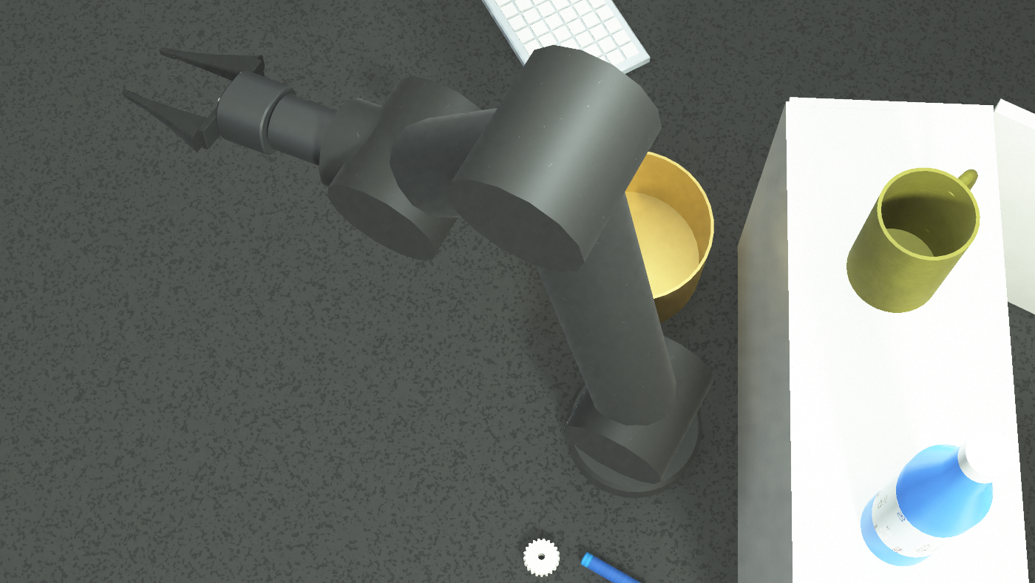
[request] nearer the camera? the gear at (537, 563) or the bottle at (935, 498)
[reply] It's the bottle.
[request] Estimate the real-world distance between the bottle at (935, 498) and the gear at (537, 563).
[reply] That's roughly 541 mm.
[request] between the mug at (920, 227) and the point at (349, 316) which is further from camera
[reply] My answer is the point at (349, 316).
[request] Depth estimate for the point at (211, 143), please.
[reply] It's 1172 mm away.
